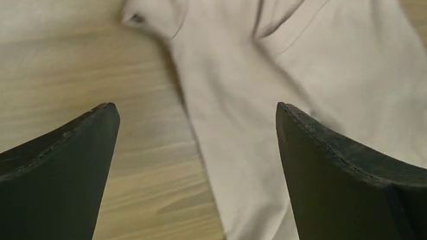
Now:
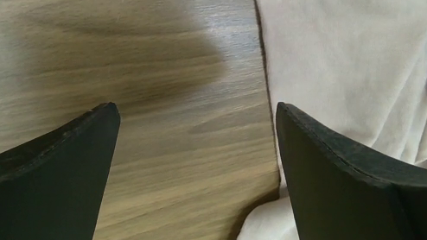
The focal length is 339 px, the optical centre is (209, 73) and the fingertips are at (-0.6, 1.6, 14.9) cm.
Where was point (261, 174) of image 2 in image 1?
out of view
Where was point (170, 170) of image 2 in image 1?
out of view
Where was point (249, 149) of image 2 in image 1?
[201, 223]
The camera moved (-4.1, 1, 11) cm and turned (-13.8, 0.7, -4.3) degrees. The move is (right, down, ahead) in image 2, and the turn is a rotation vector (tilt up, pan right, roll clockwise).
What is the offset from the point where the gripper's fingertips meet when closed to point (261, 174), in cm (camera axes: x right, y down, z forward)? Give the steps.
In image 1: out of view, so can't triangulate
Depth ≈ 20.7 cm
Right of the camera = (x − centre x) × depth / focal length = (261 − 209) × 20.7 / 339 = 3.2 cm
Down from the camera = (y − centre y) × depth / focal length = (174 − 73) × 20.7 / 339 = 6.2 cm
Offset = (right, down, depth) − fingertips = (3.2, 6.2, 20.7) − (-0.6, 1.6, 14.9) = (3.8, 4.6, 5.8) cm
Between the fingers? no
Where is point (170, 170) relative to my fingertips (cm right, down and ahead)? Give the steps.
In image 1: out of view, so can't triangulate
Depth ≈ 18.2 cm
Right of the camera = (x − centre x) × depth / focal length = (170 − 209) × 18.2 / 339 = -2.1 cm
Down from the camera = (y − centre y) × depth / focal length = (170 − 73) × 18.2 / 339 = 5.2 cm
Offset = (right, down, depth) − fingertips = (-2.1, 5.2, 18.2) − (-0.6, 1.6, 14.9) = (-1.5, 3.6, 3.3) cm
Between the fingers? no
